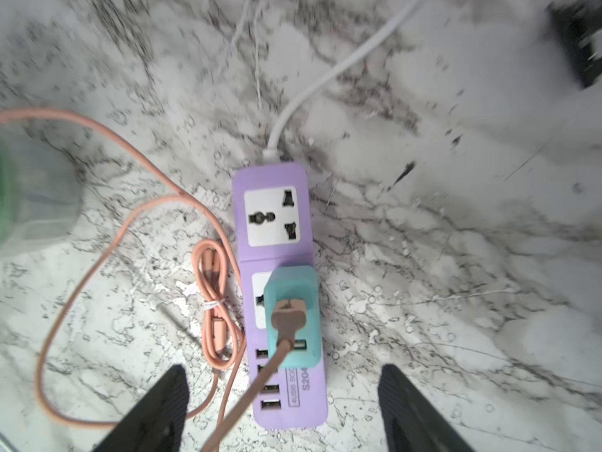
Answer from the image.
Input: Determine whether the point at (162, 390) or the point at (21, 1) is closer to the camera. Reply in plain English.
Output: Looks like the point at (162, 390).
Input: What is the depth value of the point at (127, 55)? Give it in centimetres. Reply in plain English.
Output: 20.6 cm, roughly.
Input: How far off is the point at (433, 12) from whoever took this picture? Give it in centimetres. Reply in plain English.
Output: That's 20.1 cm.
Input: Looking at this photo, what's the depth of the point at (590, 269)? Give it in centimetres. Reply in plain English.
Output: It's roughly 20.2 cm from the lens.
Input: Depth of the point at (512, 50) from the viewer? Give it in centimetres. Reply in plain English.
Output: About 20.0 cm from the camera.
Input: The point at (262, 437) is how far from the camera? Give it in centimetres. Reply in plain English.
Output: The point at (262, 437) sits about 21.1 cm away.
